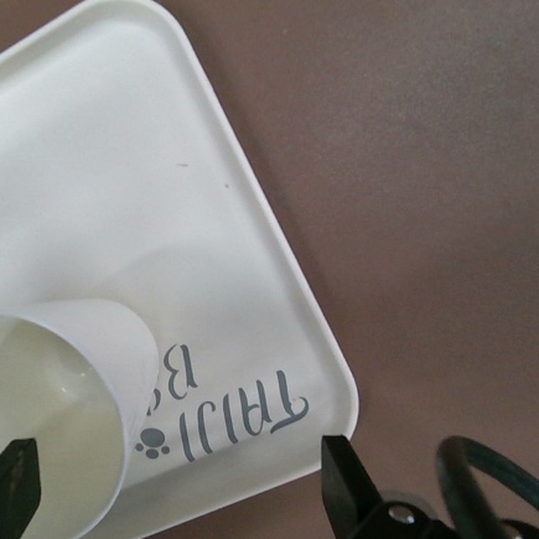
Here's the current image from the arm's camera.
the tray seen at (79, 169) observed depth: 217 mm
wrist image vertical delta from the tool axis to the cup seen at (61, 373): Up by 6 mm
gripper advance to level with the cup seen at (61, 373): 57 mm
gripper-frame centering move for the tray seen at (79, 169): Left by 48 mm; up by 98 mm
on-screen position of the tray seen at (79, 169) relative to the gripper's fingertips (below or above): Above
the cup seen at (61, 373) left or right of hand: Left
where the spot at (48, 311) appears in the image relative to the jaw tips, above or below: Above
